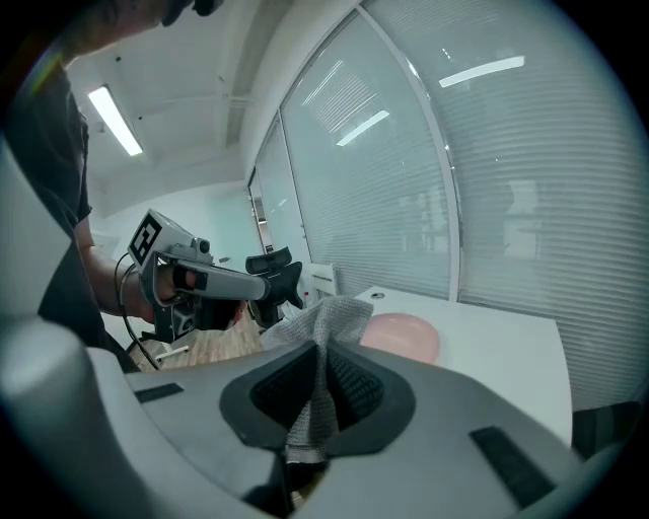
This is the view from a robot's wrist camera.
Prompt: Does this frame include the cloth? Return a boolean.
Response: true

